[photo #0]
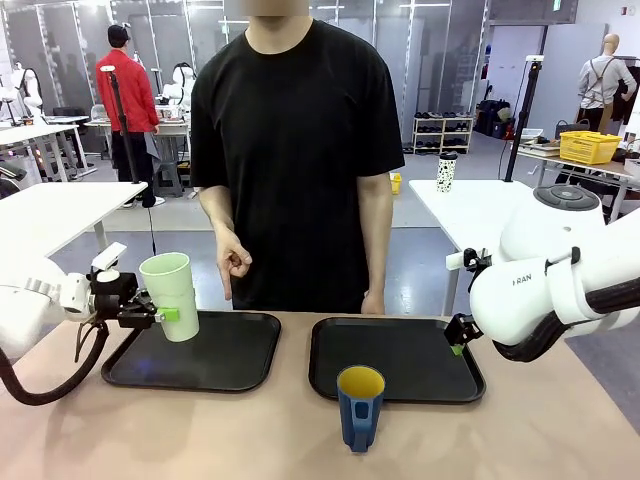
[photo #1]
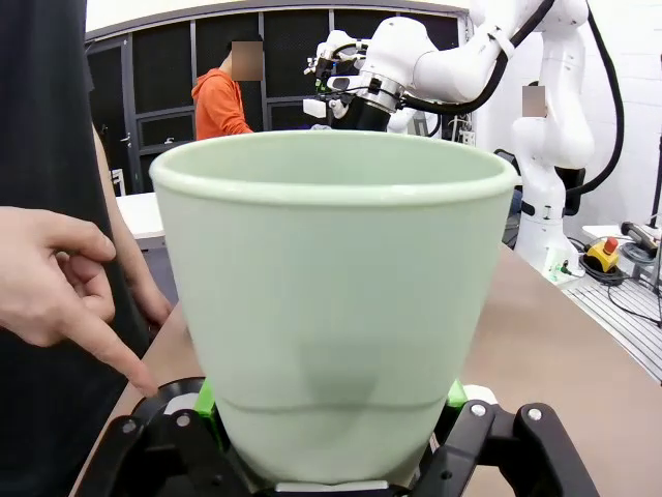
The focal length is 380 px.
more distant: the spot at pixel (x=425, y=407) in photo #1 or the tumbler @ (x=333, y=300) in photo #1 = spot at pixel (x=425, y=407) in photo #1
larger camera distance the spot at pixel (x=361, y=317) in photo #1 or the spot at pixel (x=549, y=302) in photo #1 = spot at pixel (x=549, y=302) in photo #1
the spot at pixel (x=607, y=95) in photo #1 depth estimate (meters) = 2.28
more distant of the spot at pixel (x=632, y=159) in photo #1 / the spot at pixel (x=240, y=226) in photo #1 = spot at pixel (x=632, y=159) in photo #1
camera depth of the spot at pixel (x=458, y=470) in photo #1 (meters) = 0.07
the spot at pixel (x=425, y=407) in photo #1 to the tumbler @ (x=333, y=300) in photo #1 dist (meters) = 0.04
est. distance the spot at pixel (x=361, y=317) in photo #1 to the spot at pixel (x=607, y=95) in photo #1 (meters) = 3.45
